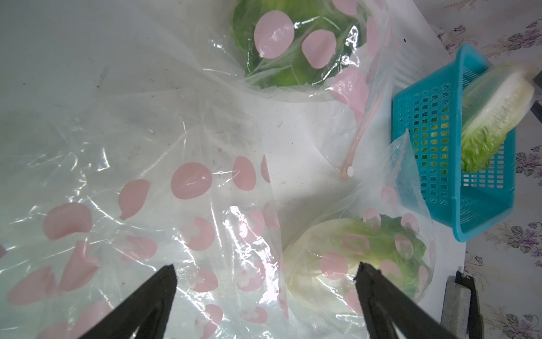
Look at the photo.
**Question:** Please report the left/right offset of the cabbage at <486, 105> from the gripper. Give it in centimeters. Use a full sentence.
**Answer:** For the fingers to line up with the cabbage at <486, 105>, the hand should shift 35.1 cm right.

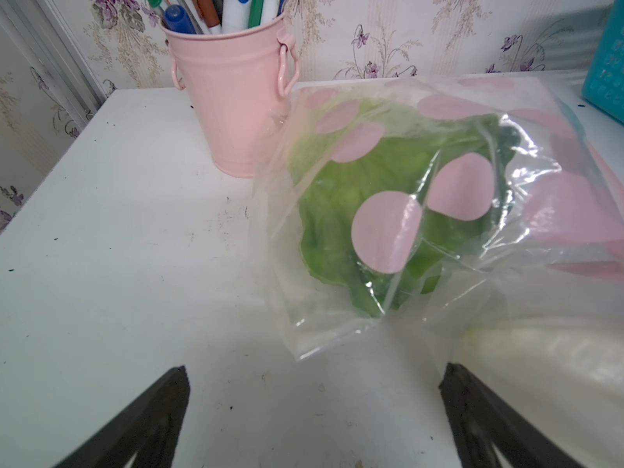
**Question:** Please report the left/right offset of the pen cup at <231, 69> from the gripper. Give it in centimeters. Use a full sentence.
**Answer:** For the fingers to line up with the pen cup at <231, 69>, the hand should shift 5.7 cm left.

